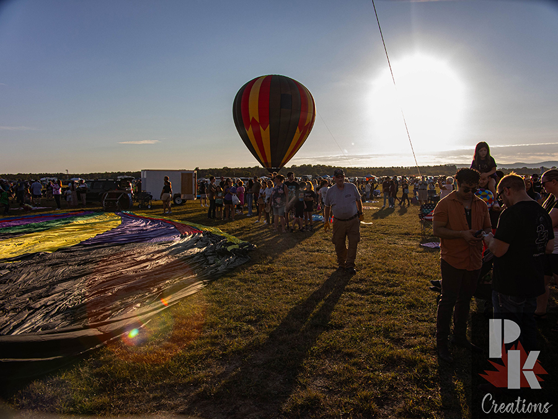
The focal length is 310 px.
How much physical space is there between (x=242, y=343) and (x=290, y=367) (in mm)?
674

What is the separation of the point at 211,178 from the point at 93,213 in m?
4.33

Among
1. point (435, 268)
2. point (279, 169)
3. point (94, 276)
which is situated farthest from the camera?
point (279, 169)

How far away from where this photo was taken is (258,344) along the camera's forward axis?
3.48 m

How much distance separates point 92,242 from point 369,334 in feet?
16.6

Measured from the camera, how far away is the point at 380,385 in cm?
281

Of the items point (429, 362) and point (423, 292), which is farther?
point (423, 292)

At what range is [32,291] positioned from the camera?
3922 mm

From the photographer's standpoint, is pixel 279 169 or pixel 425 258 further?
pixel 279 169

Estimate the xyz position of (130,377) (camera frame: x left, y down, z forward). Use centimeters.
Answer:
(139, 157, 288)

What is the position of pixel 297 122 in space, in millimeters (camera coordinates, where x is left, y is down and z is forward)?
(-1138, -5419, 19188)

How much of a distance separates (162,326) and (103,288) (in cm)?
113

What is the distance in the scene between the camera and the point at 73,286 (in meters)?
4.15

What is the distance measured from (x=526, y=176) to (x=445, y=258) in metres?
6.08

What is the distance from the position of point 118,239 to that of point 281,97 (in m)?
14.9

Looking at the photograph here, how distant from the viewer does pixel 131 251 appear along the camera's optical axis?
549 centimetres

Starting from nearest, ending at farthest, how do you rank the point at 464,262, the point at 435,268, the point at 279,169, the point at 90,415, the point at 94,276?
the point at 90,415 < the point at 464,262 < the point at 94,276 < the point at 435,268 < the point at 279,169

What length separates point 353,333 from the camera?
3699 millimetres

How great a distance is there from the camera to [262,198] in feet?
40.8

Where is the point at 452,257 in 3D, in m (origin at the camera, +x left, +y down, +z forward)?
(-1.73, 0.48, 3.07)

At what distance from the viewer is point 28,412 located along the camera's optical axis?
248 cm

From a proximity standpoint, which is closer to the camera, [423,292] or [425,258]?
[423,292]

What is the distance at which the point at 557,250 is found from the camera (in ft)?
11.9
